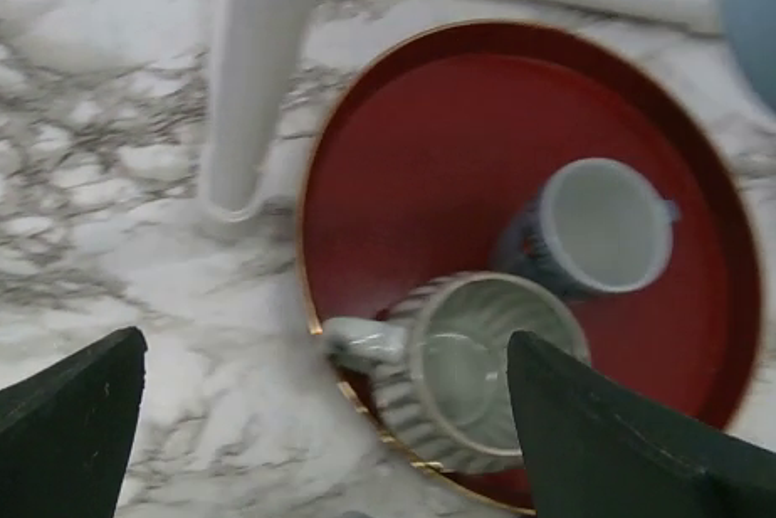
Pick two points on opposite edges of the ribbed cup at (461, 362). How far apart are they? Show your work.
Real span ≈ 10.5 cm
Edges: (383, 424), (551, 292)
Span in the image = √((551 - 383)² + (424 - 292)²) = 214 px
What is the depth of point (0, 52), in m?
0.369
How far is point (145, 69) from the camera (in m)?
0.387
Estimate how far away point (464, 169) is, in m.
0.414
